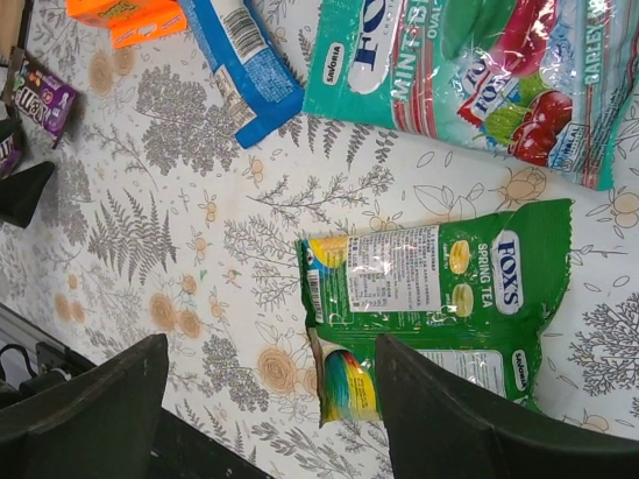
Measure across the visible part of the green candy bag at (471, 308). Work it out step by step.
True size ≈ 15.2 cm
Endpoints: (308, 327), (561, 298)
Size in the image = √((561 − 308)² + (327 − 298)²) = 255 px
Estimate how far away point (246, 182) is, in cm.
35.4
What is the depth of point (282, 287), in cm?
35.5
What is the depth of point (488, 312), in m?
0.241
